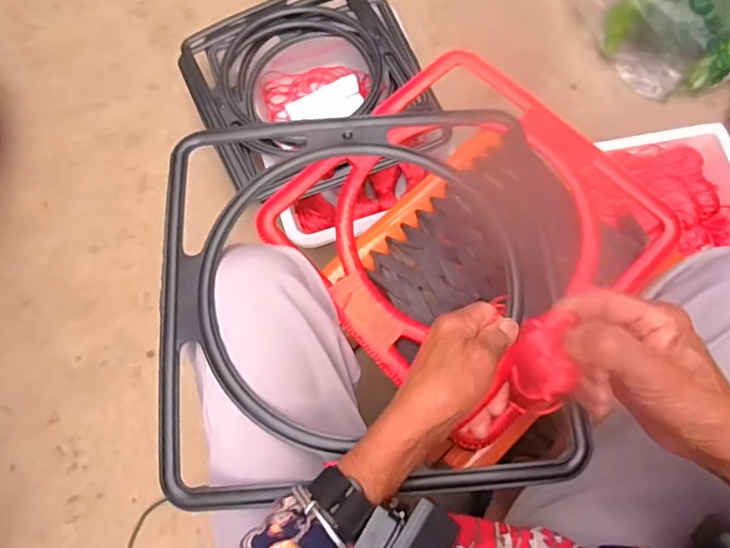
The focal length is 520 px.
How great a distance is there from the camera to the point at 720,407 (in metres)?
0.299

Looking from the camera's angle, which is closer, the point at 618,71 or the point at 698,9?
the point at 698,9

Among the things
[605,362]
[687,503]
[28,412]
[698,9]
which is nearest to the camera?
[605,362]

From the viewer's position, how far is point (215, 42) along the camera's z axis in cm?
89.8

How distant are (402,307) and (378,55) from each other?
525 millimetres

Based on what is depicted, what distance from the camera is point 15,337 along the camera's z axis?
2.773ft

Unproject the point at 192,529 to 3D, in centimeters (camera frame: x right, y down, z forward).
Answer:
(-25.1, 37.1, 75.2)

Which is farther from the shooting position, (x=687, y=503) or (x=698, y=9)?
(x=698, y=9)

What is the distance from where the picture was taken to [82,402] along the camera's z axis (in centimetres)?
81.4

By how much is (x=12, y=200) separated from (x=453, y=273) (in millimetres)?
815

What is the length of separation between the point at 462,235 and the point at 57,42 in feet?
3.178

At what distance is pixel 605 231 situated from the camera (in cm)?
55.1

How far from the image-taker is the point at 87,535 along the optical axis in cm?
76.5

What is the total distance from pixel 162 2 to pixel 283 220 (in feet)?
2.029

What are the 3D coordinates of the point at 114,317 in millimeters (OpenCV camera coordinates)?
(-419, 72, 865)

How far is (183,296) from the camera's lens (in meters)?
0.425

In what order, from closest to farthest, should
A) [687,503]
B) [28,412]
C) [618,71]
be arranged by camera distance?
[687,503] < [28,412] < [618,71]

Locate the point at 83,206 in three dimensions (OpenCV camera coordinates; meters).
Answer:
(-0.504, -0.120, 0.925)

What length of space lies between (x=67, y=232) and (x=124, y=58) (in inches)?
14.84

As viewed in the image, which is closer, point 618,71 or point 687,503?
point 687,503

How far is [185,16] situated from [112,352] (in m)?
0.676

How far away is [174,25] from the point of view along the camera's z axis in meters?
1.043

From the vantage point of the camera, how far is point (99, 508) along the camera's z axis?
0.778 meters
